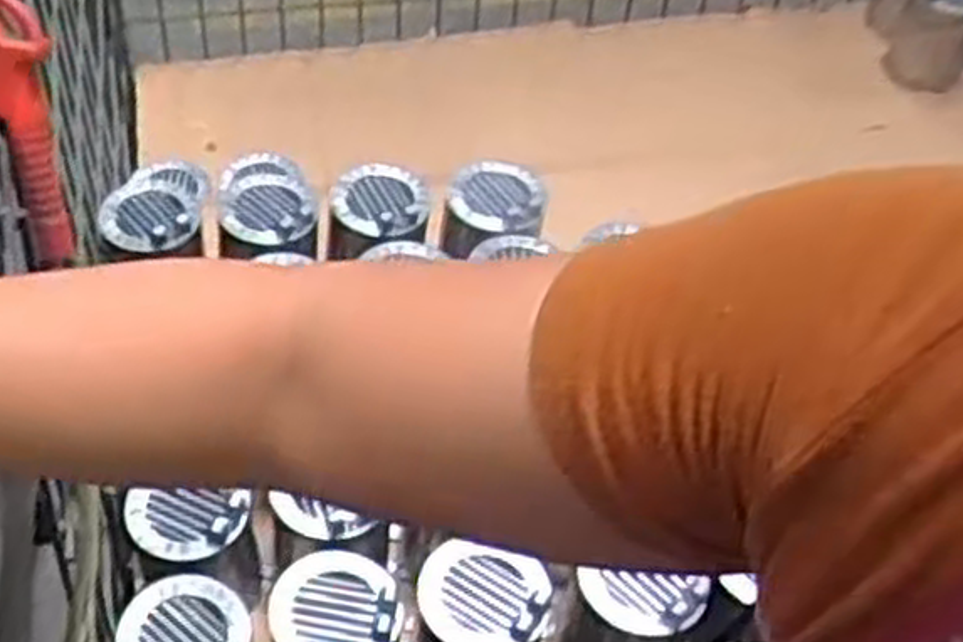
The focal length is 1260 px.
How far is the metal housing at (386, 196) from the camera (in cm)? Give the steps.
Edges: (329, 201), (430, 201)
Physical span ≈ 8.9 cm
Span in pixels = 430 - 329 = 101 px
Depth = focal length · physical span / span in pixels = 1260 · 8.9 / 101 = 111.0 cm
